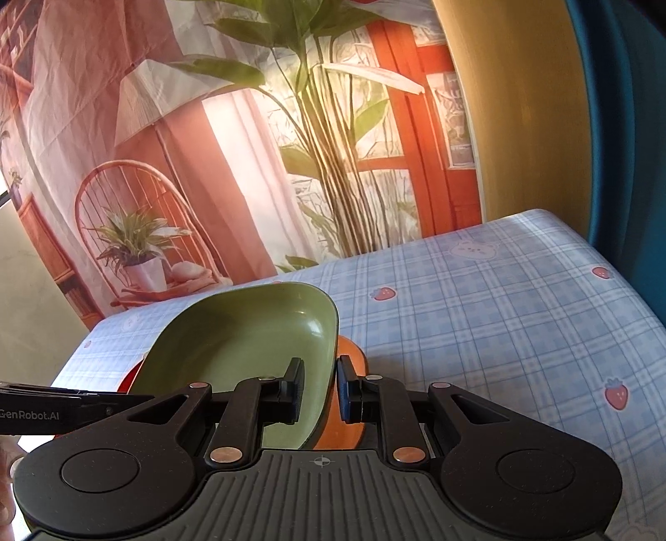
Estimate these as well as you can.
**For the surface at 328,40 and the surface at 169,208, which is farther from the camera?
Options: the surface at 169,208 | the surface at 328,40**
the surface at 169,208

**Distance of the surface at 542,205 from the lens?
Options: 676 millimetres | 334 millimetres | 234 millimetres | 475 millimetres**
475 millimetres

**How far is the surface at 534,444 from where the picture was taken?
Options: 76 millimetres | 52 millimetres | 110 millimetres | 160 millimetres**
52 millimetres

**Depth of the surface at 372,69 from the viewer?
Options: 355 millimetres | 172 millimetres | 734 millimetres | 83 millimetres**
355 millimetres

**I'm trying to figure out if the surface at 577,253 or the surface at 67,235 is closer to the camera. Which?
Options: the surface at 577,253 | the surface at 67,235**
the surface at 577,253

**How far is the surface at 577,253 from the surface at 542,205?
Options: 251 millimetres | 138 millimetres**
251 millimetres

